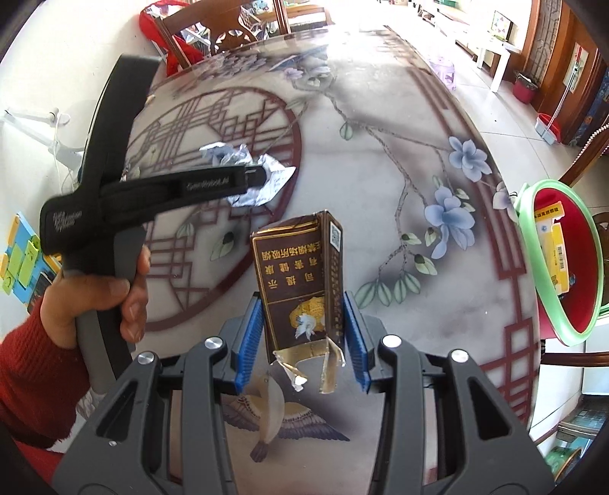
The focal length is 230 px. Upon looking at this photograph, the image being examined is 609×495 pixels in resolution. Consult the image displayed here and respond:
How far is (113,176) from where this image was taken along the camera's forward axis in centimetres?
8.3

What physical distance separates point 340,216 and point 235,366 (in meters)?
0.170

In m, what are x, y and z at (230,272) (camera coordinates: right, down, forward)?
(-0.069, 0.033, 0.217)

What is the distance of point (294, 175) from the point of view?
243mm

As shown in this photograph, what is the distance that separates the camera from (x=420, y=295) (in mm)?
173

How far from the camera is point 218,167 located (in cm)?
11.8

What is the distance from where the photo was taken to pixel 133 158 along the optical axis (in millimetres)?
351

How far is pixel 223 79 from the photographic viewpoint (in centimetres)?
38.1

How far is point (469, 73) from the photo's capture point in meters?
1.302

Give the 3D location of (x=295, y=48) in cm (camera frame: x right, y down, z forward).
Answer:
(-1.6, -40.6, 38.0)

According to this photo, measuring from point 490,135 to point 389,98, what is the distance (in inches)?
55.95

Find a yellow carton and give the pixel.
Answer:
[554, 244]

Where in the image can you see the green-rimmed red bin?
(533, 248)

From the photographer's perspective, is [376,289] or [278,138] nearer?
[376,289]

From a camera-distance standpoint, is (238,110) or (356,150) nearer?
(356,150)

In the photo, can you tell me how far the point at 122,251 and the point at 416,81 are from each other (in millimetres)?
410

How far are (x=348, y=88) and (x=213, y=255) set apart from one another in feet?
0.956

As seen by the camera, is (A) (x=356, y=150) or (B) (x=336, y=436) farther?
(A) (x=356, y=150)

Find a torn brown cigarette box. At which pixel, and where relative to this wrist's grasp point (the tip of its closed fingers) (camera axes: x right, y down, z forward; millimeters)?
(301,282), offset (-2, -16, -19)

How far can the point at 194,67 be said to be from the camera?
47.5cm
